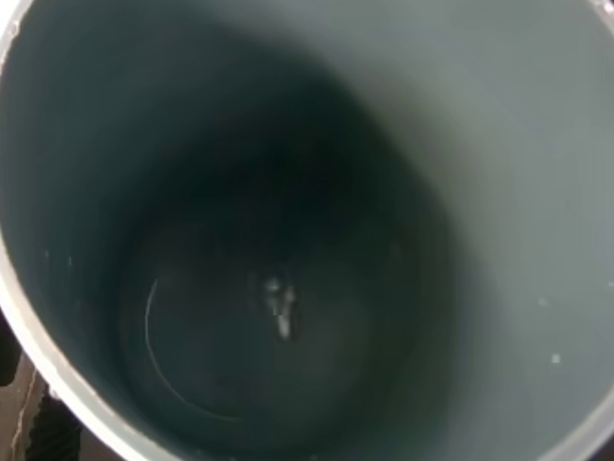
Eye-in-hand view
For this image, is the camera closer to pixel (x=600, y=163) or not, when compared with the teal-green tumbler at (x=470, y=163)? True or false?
True
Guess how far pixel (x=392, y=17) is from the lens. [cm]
8.9 centimeters or so.
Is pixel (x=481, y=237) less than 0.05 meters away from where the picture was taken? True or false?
False
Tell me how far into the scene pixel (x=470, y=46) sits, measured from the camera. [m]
Pixel (x=470, y=46) sits about 0.087 meters away.
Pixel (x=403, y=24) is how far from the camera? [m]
Approximately 0.090 meters.
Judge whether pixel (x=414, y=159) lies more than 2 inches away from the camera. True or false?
True
